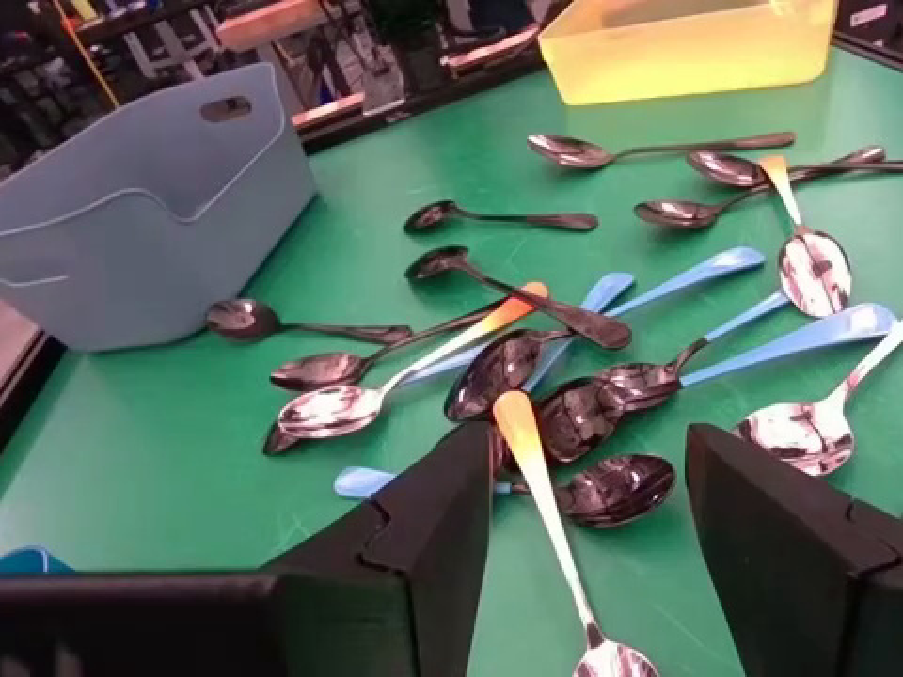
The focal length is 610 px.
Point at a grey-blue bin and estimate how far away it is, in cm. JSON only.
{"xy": [126, 234], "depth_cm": 38.7}
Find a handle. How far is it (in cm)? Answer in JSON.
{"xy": [862, 322], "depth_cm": 28.6}
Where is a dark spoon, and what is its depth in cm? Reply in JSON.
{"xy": [599, 328], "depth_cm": 32.9}
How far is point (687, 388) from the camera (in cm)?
29.3
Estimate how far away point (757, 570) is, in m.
0.079
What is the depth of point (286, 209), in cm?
53.5
